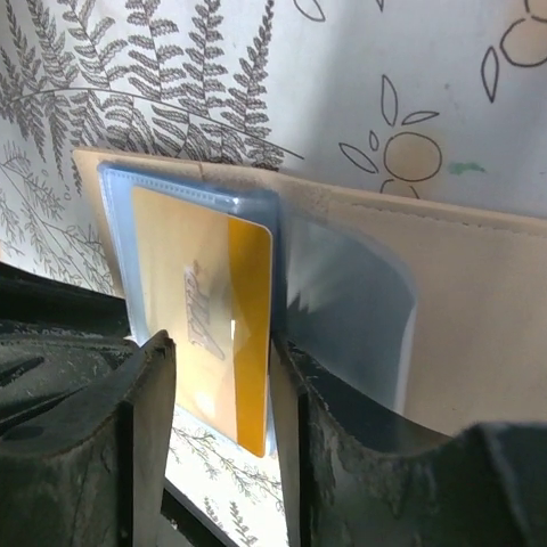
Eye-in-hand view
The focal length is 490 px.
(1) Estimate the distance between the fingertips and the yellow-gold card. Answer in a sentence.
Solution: From the fingertips, the distance to the yellow-gold card comes to 1 inch.
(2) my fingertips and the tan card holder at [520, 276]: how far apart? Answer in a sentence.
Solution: The gap from the gripper tips to the tan card holder is around 3 inches.
